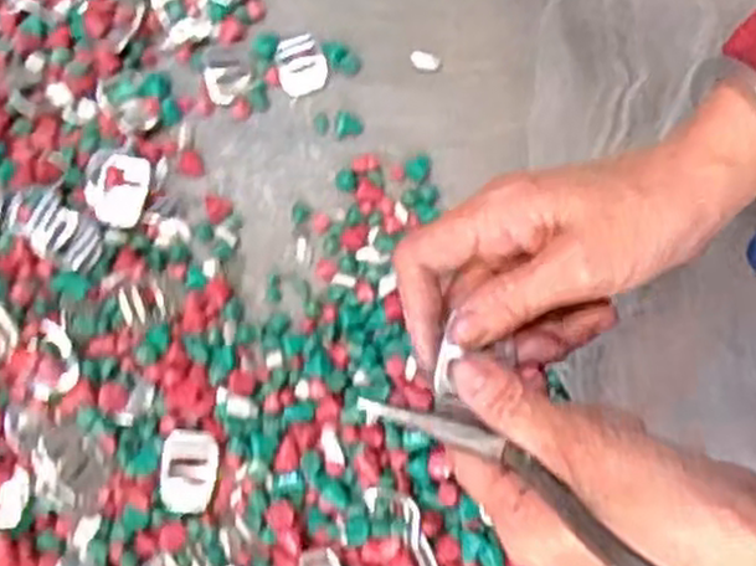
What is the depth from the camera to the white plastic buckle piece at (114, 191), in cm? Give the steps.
Opposite edges: (118, 151), (118, 229)
Actual size across the view ≈ 4.5 cm
Apparent size = 229 − 151 = 78 px
Focal length ≈ 930 px
Depth = focal length × actual size / apparent size = 930 × 4.5 / 78 = 53.7 cm
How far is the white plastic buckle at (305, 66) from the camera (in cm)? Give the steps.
Opposite edges: (302, 34), (302, 97)
Actual size across the view ≈ 3.9 cm
Apparent size = 97 − 34 = 63 px
Depth = focal length × actual size / apparent size = 930 × 3.9 / 63 = 57.6 cm
